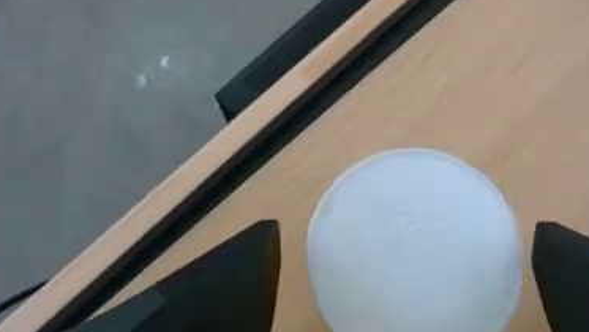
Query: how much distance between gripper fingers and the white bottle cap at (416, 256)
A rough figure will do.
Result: 6 millimeters
